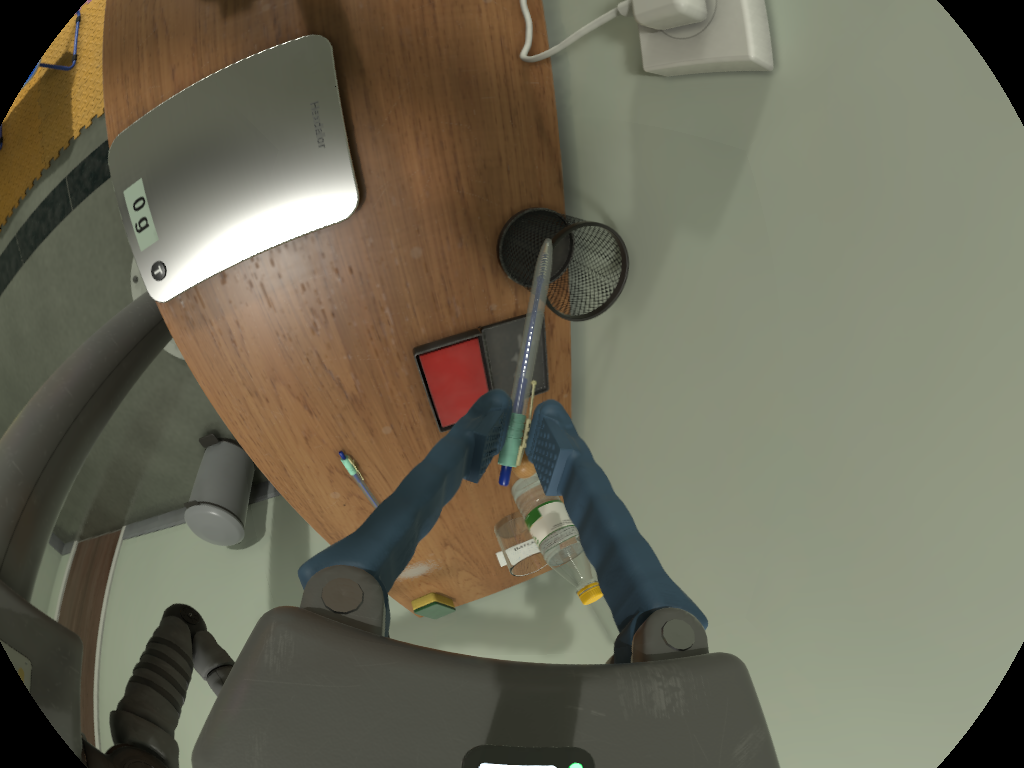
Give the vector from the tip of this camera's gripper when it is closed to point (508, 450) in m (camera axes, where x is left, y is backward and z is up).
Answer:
(0.006, 0.004, -0.014)

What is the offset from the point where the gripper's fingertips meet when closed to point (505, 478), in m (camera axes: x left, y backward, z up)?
(0.007, 0.004, -0.028)

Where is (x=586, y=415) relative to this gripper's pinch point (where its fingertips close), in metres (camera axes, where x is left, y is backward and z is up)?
(-0.102, -0.305, -0.025)

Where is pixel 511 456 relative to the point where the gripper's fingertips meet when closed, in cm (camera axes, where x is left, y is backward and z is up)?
(0.4, 0.5, -1.7)

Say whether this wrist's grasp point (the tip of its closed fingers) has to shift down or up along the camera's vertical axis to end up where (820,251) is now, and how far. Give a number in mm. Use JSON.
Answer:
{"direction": "up", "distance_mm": 88}

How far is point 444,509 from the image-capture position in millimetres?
500

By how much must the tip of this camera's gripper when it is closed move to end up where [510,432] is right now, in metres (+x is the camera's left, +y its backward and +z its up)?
(0.005, 0.003, -0.005)

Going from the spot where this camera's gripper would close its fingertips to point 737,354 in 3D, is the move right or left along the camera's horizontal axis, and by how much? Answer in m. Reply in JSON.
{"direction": "right", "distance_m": 0.150}

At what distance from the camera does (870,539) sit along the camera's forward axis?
0.110 m

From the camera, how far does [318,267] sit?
0.845ft

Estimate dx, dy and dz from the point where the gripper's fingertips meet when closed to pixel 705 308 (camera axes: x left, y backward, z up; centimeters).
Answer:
(-13.4, -4.0, 7.4)

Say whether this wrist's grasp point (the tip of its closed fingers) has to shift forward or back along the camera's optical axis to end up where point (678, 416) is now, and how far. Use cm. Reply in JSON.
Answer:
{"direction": "forward", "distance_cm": 10.9}

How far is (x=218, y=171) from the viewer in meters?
0.161

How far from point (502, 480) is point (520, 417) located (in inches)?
1.32

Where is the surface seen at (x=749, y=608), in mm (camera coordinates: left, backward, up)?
(-227, -225, -214)

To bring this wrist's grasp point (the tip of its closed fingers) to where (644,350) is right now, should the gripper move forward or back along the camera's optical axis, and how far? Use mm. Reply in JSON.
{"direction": "forward", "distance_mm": 129}

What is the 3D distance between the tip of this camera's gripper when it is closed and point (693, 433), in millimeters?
182

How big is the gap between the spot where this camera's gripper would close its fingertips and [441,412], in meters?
0.220
